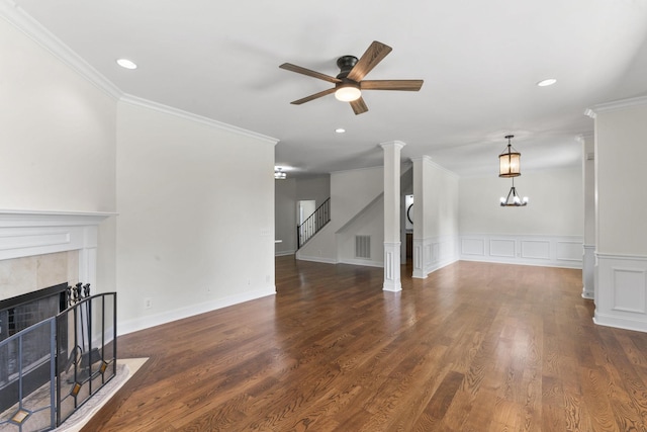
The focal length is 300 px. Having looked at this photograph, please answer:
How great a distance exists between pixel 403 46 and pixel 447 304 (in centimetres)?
388

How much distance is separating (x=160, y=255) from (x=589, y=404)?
14.6ft

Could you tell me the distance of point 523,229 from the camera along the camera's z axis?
880cm

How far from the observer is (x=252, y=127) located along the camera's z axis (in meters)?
4.62

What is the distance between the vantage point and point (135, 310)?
357cm

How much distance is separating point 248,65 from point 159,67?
0.85 meters

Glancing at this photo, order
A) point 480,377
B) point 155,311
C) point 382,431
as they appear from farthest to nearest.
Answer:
point 155,311 > point 480,377 > point 382,431

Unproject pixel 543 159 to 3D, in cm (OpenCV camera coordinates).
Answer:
(526, -135, 709)

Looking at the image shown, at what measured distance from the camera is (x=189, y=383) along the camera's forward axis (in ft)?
8.15

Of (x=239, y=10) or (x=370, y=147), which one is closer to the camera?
(x=239, y=10)

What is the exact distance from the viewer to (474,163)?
7.53 metres

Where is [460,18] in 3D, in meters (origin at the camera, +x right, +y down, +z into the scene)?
(0.98, -1.42, 2.13)

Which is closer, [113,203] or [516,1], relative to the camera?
[516,1]

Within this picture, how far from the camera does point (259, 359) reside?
2906 mm

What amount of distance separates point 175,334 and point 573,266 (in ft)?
31.7

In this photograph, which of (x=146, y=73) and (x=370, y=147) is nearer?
(x=146, y=73)

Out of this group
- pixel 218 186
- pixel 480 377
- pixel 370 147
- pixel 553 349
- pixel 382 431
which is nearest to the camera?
pixel 382 431

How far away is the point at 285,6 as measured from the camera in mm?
2012

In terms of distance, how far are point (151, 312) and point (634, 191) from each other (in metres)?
6.17

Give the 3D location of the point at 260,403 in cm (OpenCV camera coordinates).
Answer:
(-48, 141, 223)

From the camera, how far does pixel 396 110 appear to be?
395cm

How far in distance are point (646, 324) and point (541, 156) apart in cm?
428

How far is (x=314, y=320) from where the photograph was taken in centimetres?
402
